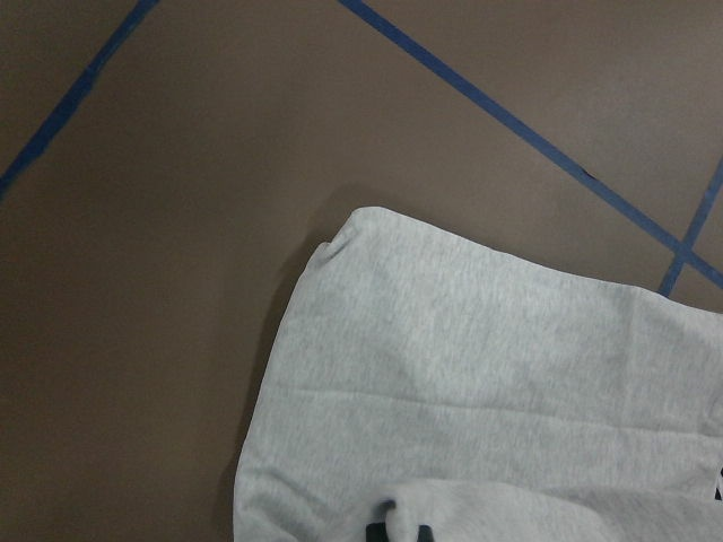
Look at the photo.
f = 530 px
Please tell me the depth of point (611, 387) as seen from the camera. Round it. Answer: 14 inches
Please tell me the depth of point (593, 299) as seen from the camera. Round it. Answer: 14 inches
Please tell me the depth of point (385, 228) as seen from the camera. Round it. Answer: 12 inches
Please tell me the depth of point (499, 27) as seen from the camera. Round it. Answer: 14 inches
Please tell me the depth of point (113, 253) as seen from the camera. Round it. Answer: 12 inches
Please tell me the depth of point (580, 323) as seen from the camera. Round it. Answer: 14 inches
